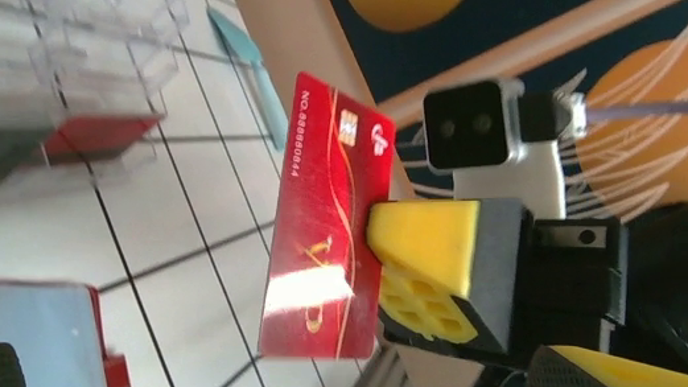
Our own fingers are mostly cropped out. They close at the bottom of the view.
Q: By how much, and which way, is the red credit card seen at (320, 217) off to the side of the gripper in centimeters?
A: right: 1.5 centimeters
